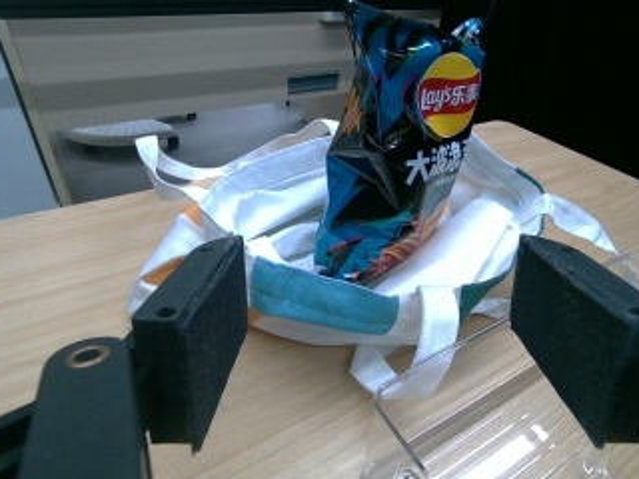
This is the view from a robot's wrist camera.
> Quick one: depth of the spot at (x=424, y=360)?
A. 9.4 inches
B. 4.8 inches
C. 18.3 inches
A
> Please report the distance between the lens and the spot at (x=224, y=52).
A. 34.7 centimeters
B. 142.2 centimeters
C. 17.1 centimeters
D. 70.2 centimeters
B
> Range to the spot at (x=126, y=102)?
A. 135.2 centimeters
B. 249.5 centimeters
A
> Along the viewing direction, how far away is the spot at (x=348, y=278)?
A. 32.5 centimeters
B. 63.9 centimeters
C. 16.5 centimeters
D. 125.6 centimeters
A
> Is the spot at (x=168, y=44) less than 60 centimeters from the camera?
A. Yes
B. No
B
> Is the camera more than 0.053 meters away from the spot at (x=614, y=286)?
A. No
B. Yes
B
